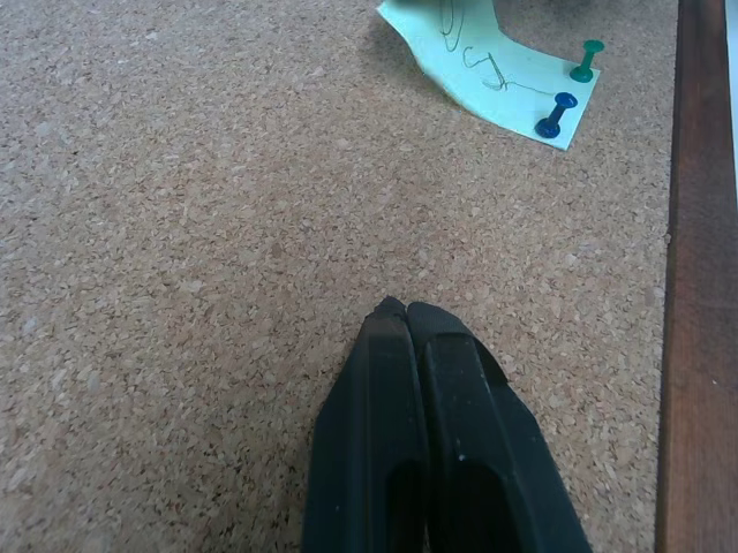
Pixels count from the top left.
Prompt: What distance separates the blue pushpin at [555, 116] from the camera (mm)? No need to be exact.
Response: Estimated at 142 mm.

Prompt: Depth estimate for the green pushpin at [588, 58], please. I need it in mm. No need to be exact.
Response: I'd estimate 159 mm.

Prompt: How much distance separates the camera from the surface at [362, 44] (mm)? No need to be exact.
Response: It's roughly 165 mm from the lens.

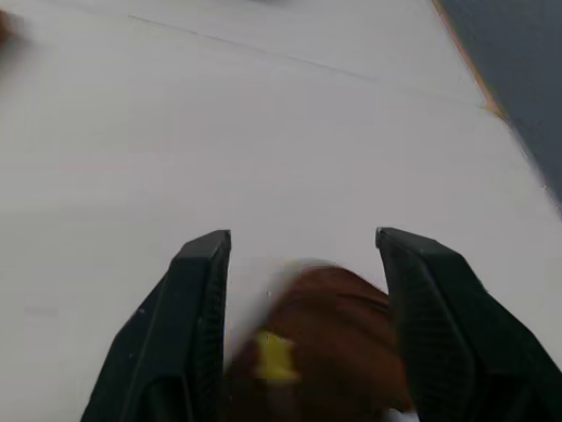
Prompt: What distance separates the surface at [406, 233] from the camera (mm)? No need to be exact.
Response: Estimated at 95 mm.

Prompt: Depth estimate for the surface at [176, 314], please. I need it in mm. No need to be exact.
Response: I'd estimate 66 mm.

Prompt: How much distance separates the camera from the surface at [425, 257] (mm)? No need to be exact.
Response: It's roughly 77 mm from the lens.

